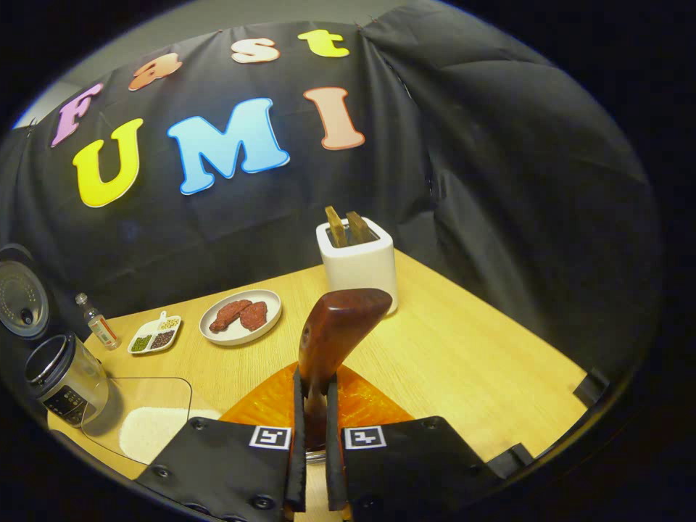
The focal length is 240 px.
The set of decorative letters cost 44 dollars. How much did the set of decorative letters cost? 44 dollars
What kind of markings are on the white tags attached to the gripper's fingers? Black-and-white square marker patterns
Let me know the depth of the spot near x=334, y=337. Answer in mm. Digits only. 86
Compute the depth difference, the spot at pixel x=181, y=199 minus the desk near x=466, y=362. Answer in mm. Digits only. 257
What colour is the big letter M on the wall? The letter M is blue.
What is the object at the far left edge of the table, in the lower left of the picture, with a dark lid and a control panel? A small kitchen appliance, like a cooker
